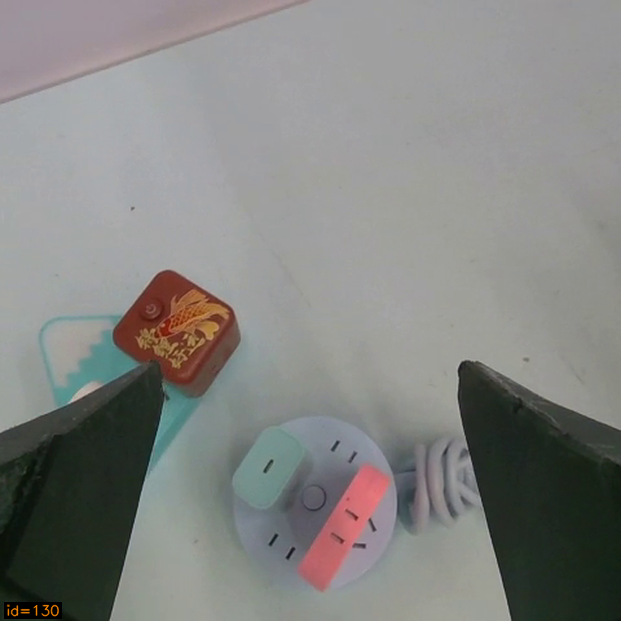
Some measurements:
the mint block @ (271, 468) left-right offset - Left: 0.022 m.
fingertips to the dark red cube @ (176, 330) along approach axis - 0.099 m.
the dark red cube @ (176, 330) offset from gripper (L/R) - Left: 0.078 m.
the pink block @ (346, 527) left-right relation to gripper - Right.
